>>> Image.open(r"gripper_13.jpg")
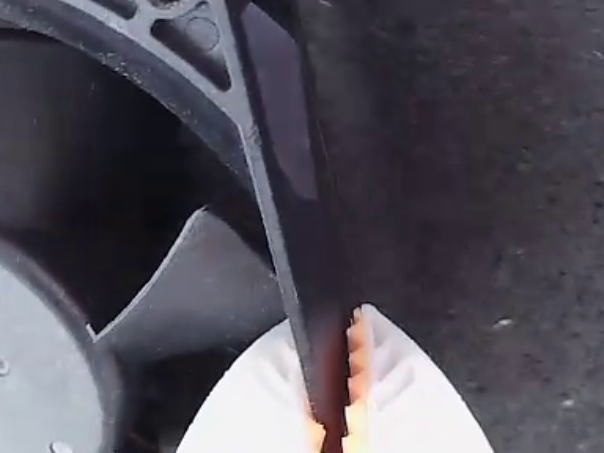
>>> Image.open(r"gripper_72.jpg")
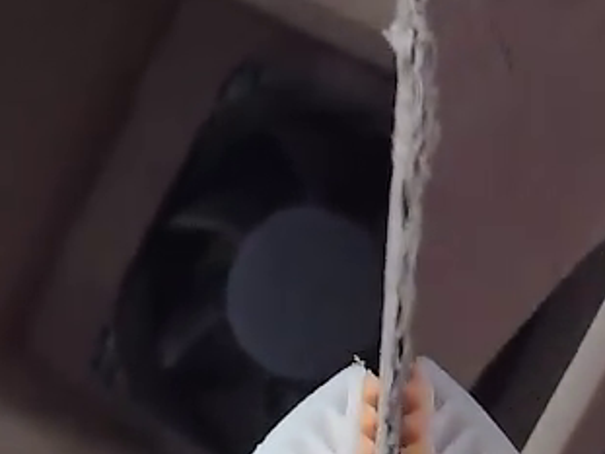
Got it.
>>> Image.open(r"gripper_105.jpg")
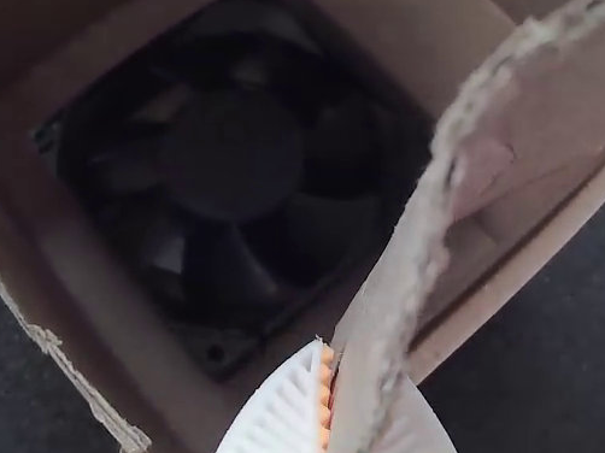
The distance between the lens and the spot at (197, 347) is 0.193 m.
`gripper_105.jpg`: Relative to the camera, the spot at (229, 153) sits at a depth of 0.203 m.
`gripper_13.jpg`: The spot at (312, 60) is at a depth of 0.115 m.
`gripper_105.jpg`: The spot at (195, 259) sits 0.198 m from the camera.
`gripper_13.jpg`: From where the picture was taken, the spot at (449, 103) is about 0.115 m away.
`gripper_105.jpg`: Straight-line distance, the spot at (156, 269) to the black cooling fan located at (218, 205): 0.027 m.
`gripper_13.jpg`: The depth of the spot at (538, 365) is 0.131 m.
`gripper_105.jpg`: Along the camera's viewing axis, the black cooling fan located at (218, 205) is 0.199 m out.
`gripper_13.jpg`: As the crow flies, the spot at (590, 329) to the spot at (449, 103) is 0.043 m.
